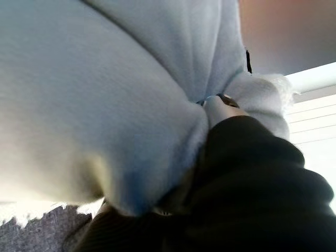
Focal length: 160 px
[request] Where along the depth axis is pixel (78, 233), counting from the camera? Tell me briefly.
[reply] About 37.8 cm.
